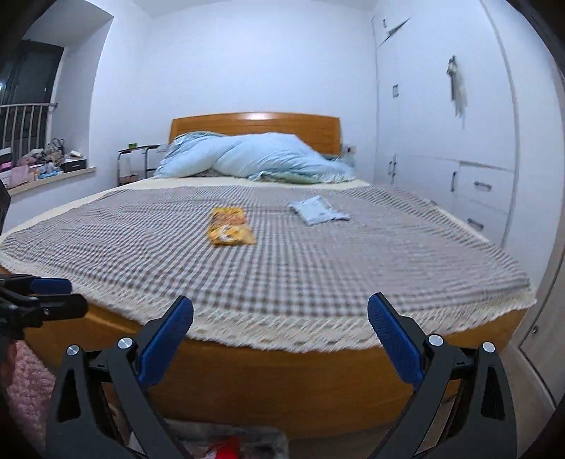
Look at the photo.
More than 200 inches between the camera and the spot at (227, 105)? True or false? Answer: False.
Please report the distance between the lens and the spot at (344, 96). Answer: 75.1 inches.
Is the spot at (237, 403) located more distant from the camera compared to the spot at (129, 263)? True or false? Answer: False.
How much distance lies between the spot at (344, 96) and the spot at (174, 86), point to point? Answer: 74.5 inches.
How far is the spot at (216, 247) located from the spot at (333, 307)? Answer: 8.4 inches.
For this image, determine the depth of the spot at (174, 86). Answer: 72.3 inches.
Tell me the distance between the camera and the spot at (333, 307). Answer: 8.6 inches.
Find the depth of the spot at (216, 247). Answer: 13.6 inches.
